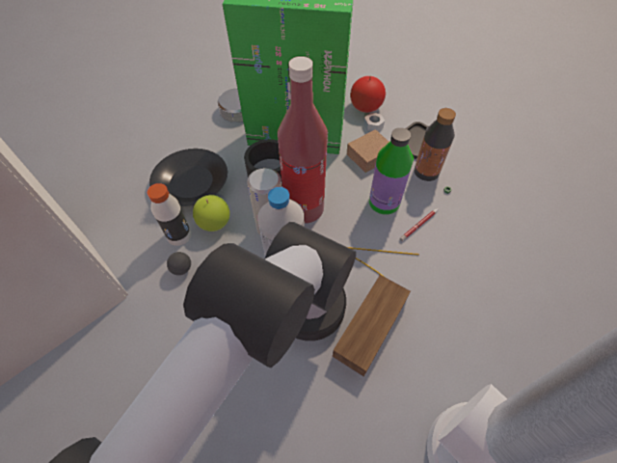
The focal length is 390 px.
[request] What's the z-distance of the bottle @ (303, 144) from the camera? A rough figure will do.
[reply] 57 cm
[request] What's the z-distance of the point at (450, 47) from the camera? A rough figure will do.
[reply] 105 cm
[request] What's the z-distance of the ball @ (178, 263) from the camera? A rough figure will do.
[reply] 65 cm
[request] What's the z-distance of the plate @ (191, 175) from the camera? A rough figure will do.
[reply] 80 cm
[request] What's the z-distance of the point at (472, 418) from the camera? A rough figure will do.
[reply] 42 cm
[request] What's the z-distance of the point at (319, 88) from the camera? A rough figure will do.
[reply] 70 cm
[request] Of the point at (496, 162) and the point at (429, 12), which has the smaller depth?
[reply] The point at (496, 162)
[request] How much distance separates the camera from the point at (135, 271)? A rough figure will do.
[reply] 68 cm
